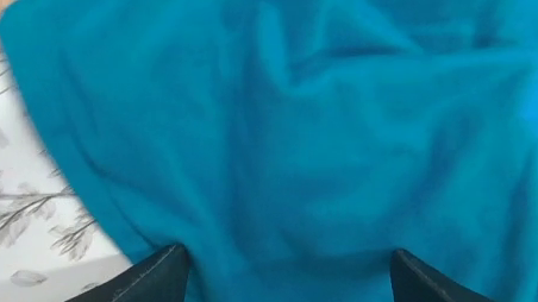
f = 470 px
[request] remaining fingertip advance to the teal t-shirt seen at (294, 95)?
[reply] 1.2 inches
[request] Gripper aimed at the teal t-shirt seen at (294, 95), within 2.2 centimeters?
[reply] no
